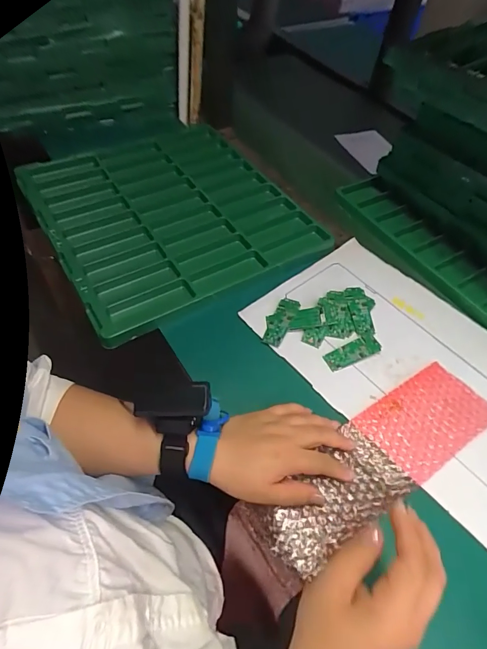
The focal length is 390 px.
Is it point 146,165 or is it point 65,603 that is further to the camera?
point 146,165

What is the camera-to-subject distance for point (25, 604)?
209 mm

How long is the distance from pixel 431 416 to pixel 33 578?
0.399 metres

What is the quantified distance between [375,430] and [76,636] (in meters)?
0.322

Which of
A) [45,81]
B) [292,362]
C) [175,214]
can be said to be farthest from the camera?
[45,81]

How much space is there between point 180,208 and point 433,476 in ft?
1.671

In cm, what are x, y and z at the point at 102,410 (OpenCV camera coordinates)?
(-14.1, 8.6, 39.0)

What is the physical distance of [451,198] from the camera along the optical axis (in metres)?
0.577

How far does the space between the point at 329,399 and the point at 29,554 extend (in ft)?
1.058

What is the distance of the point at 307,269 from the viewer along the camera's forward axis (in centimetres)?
56.4

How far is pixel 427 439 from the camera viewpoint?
420mm

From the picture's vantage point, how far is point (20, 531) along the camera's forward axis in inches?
8.60

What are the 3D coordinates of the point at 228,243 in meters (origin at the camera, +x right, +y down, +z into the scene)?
(-0.022, -0.122, 0.585)

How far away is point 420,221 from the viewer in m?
0.622

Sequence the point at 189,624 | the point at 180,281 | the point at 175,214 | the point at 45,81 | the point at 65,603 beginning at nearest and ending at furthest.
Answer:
the point at 65,603 < the point at 189,624 < the point at 180,281 < the point at 175,214 < the point at 45,81

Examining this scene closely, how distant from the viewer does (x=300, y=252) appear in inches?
22.64

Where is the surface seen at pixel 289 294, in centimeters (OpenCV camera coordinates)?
(6.2, -4.1, 53.0)

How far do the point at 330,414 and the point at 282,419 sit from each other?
2.68 inches

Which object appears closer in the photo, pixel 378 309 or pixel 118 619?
pixel 118 619

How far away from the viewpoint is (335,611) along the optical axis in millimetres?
260

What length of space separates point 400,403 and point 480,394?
0.330 ft

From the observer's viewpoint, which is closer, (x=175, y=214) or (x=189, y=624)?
(x=189, y=624)

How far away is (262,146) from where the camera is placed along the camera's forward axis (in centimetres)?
83.3
